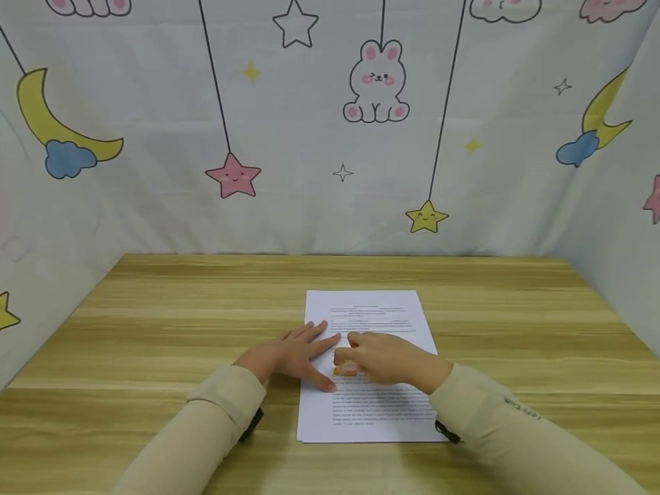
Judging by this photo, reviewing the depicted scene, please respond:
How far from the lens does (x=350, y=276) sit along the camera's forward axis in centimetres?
72.2

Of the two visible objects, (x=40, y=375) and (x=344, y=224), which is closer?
(x=40, y=375)

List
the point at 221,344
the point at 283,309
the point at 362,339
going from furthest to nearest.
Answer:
the point at 283,309 > the point at 221,344 > the point at 362,339

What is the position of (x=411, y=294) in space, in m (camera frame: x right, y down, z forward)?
(0.160, 0.102, 0.662)

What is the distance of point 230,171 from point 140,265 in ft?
1.013

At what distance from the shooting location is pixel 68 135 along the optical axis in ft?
1.959

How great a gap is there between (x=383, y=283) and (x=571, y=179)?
42.5 centimetres

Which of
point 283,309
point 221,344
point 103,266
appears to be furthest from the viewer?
point 103,266

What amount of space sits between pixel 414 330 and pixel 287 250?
1.134 ft

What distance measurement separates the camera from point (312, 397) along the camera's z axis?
0.480 metres

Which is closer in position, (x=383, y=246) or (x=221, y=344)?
(x=221, y=344)

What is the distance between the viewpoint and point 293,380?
0.497 m

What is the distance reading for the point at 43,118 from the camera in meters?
0.561

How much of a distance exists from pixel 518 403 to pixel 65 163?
0.796 meters

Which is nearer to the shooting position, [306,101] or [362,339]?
[362,339]

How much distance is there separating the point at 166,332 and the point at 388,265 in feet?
1.525

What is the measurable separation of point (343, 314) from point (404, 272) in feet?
0.649

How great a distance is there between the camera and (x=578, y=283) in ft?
2.273

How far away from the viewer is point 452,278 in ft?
2.338

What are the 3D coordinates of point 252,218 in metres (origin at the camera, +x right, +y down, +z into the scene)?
(-0.168, -0.070, 0.728)

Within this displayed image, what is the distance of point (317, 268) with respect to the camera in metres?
0.742

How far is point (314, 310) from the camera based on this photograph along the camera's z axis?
24.51 inches

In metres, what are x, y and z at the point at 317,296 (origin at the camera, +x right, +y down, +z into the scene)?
(-0.024, 0.106, 0.659)
